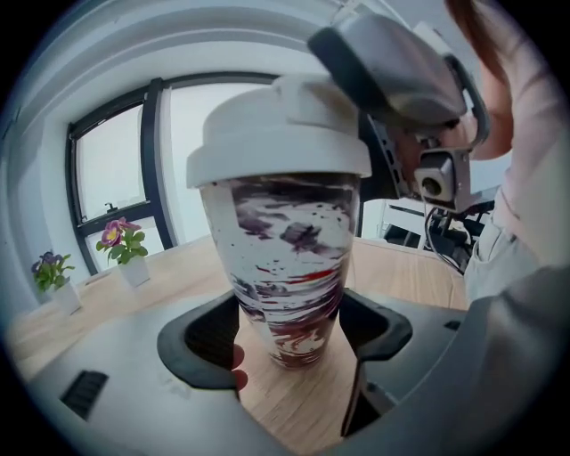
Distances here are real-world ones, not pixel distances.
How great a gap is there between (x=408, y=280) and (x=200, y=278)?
0.395 meters

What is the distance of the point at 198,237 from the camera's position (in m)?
0.871

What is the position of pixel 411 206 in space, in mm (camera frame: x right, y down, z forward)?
(779, -125, 662)

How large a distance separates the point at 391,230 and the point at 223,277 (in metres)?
1.144

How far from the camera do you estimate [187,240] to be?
0.845 meters

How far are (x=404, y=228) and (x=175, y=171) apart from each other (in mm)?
1557

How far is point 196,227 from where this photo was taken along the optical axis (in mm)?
851

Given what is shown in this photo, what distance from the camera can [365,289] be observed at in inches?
7.39

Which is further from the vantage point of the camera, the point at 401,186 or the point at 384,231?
the point at 384,231

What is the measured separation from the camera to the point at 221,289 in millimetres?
211

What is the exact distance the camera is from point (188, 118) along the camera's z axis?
63.1 cm

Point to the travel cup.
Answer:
(285,257)

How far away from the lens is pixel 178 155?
2.244 feet

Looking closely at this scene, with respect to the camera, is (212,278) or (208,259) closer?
(212,278)

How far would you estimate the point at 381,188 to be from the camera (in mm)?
119

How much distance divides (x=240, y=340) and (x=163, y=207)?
36.33 inches

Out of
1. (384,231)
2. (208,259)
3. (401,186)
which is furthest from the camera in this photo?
(384,231)

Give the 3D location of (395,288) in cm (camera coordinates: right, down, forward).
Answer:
(17.8, 10.3, 17.5)
